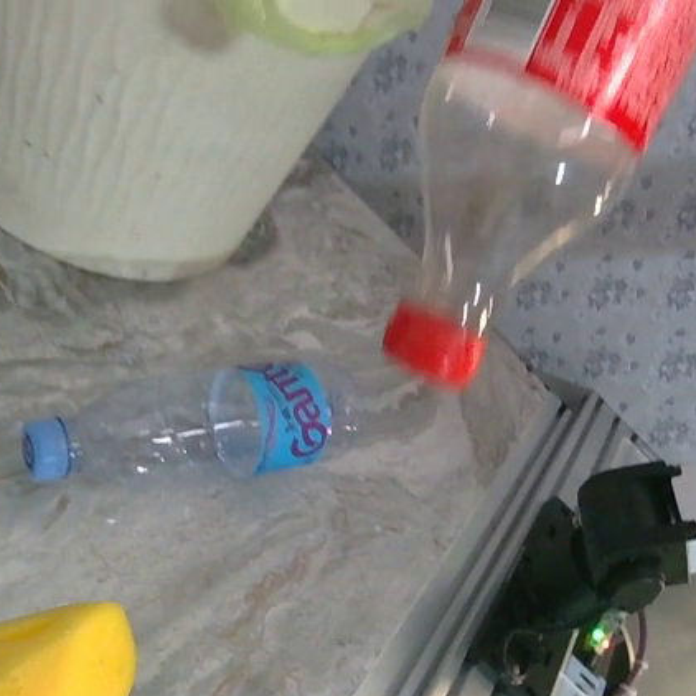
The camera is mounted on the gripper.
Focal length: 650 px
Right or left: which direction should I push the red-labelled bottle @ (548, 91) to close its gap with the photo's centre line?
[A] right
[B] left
B
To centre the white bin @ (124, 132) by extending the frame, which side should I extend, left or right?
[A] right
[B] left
B
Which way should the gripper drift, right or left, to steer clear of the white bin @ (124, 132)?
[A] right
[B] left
A
